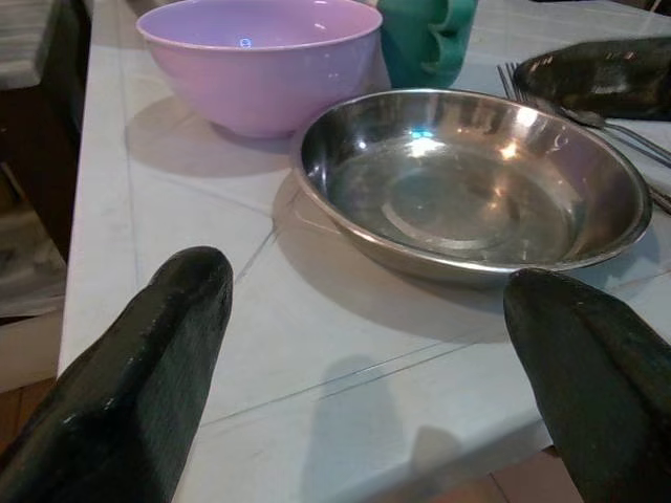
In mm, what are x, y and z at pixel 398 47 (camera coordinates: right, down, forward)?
(40, -134, 281)

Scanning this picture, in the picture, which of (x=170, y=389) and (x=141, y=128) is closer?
(x=170, y=389)

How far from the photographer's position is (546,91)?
313mm

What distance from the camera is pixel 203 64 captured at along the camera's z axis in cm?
21.3

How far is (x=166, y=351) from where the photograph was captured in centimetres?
6.4

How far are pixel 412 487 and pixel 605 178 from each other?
170mm

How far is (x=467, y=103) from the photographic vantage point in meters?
0.253

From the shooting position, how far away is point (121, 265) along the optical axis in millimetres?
184

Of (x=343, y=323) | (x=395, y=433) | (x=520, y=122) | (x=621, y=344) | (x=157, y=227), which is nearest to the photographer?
(x=621, y=344)

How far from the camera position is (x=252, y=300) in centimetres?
17.2

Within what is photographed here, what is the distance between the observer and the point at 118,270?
0.181 metres

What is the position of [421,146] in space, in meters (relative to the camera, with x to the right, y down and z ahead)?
(0.050, -0.063, 0.254)

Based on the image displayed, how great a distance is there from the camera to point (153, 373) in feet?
0.198

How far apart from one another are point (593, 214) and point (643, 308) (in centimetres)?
4.9

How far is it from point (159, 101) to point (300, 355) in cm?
25.2

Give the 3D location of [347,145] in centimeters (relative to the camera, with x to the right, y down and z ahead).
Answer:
(0.5, -5.9, 23.9)

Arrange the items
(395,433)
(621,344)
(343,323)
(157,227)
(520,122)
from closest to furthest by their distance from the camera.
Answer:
(621,344) < (395,433) < (343,323) < (157,227) < (520,122)

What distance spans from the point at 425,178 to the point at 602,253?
105mm

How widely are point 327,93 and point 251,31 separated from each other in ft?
0.391

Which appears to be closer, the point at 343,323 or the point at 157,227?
the point at 343,323

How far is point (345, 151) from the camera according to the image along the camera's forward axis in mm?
238

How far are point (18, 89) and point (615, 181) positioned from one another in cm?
46.7

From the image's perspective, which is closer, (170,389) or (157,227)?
(170,389)
